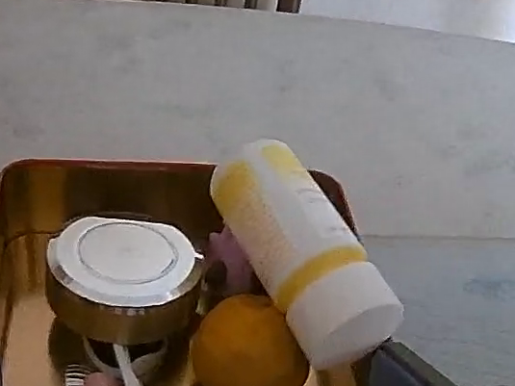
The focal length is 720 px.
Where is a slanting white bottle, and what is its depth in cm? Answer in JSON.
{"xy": [336, 303], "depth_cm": 27.6}
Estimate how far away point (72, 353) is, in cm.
34.9
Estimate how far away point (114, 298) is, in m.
0.314
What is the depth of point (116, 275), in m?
0.327
